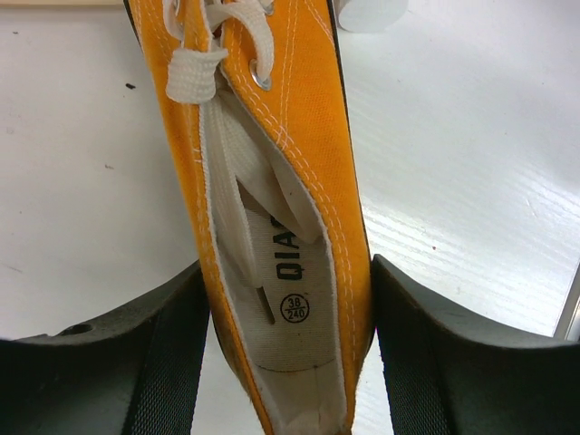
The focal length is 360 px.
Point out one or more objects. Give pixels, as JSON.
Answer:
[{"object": "white laces", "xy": [195, 73]}]

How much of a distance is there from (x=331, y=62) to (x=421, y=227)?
0.115 metres

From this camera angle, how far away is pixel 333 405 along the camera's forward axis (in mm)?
102

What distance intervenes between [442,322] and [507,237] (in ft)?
0.513

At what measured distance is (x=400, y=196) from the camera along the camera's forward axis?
197 millimetres

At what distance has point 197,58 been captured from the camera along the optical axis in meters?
0.084

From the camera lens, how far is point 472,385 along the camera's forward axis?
6.1 centimetres

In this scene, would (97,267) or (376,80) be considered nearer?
(97,267)

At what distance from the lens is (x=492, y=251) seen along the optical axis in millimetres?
205

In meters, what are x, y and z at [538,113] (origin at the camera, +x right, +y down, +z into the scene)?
(0.148, -0.064, 0.214)

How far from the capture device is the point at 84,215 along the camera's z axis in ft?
0.563

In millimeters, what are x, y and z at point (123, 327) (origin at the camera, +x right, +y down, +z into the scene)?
(-38, 24, 78)

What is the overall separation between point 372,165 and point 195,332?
5.06 inches

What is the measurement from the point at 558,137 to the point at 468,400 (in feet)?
0.713

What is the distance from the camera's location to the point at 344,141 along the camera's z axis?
11.4cm

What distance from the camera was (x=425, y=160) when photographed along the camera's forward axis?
0.200 m

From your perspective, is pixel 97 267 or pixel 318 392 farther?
pixel 97 267

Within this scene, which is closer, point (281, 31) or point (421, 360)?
point (421, 360)
